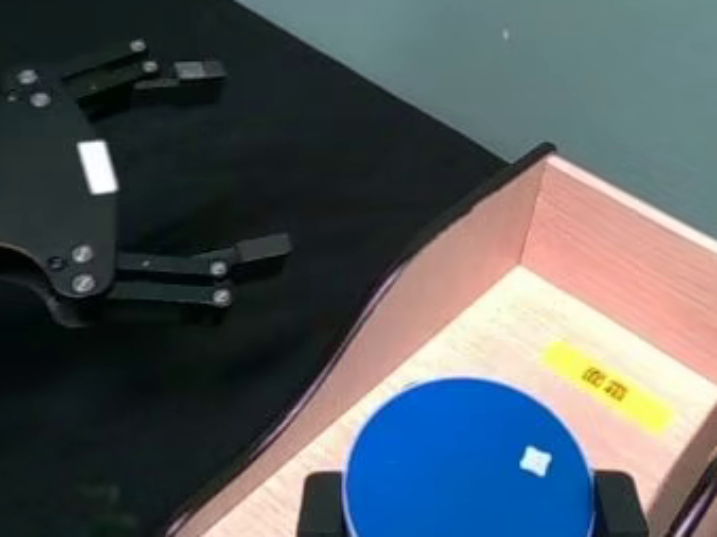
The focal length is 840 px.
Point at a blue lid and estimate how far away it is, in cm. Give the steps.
Pixel: (469, 510)
Endpoints: (344, 495), (590, 495)
Size in the image = 590 − 344 = 246 px
True size ≈ 4.7 cm
Depth = focal length × true size ÷ size in the image = 840 × 4.7 ÷ 246 = 16.0 cm
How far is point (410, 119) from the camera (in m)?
0.569
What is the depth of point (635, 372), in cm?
30.6
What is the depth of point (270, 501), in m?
0.249
